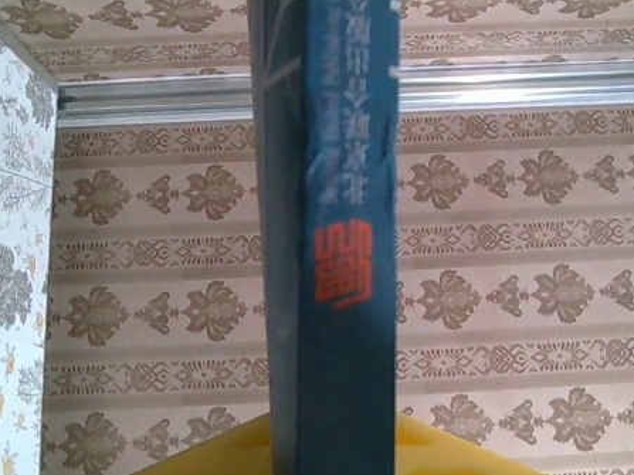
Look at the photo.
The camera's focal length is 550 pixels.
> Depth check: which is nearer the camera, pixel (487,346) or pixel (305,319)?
pixel (305,319)
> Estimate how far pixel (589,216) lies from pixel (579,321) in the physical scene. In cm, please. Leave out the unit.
12.8
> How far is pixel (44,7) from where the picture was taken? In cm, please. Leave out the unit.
51.4
